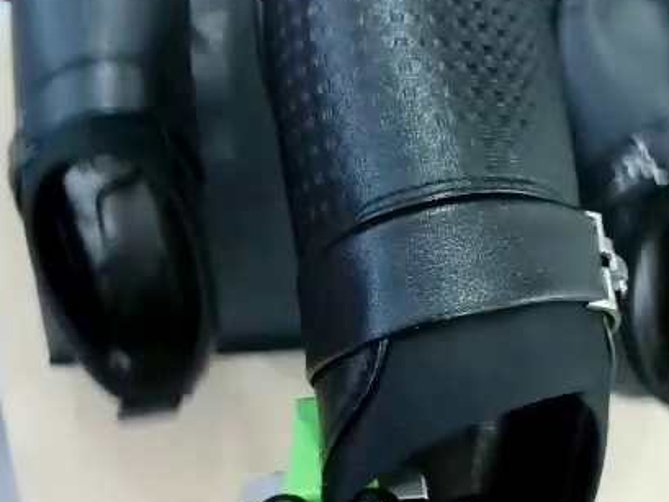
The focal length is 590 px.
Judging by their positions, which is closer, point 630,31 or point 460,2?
point 460,2

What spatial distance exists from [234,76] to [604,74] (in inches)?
7.20

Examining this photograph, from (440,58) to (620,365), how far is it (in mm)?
218

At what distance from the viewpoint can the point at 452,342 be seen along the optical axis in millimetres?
105

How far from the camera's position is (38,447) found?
0.366 meters

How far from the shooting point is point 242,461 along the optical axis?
39.0 cm

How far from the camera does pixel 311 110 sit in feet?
0.414

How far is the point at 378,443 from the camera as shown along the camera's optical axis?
107 mm

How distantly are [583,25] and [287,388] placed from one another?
0.943 ft

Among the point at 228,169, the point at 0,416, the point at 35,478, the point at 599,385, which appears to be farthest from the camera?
the point at 0,416

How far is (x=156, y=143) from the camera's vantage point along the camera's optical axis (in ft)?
0.670

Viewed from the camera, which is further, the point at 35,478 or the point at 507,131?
the point at 35,478

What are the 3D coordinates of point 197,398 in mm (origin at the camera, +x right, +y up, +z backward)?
(-92, -98, -383)

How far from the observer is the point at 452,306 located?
10.5 centimetres

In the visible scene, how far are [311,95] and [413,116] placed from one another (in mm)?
24

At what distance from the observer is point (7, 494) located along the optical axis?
1217 millimetres

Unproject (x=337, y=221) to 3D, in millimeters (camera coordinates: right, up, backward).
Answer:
(1, 6, -120)

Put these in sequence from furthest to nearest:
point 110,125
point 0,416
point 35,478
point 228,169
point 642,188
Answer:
point 0,416
point 35,478
point 228,169
point 642,188
point 110,125

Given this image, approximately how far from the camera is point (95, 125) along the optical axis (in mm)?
195

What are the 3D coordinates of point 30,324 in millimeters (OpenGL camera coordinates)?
(-204, -48, -363)

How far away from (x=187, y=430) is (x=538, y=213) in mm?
331

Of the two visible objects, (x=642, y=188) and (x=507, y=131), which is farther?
(x=642, y=188)

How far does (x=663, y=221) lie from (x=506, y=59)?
0.541 feet
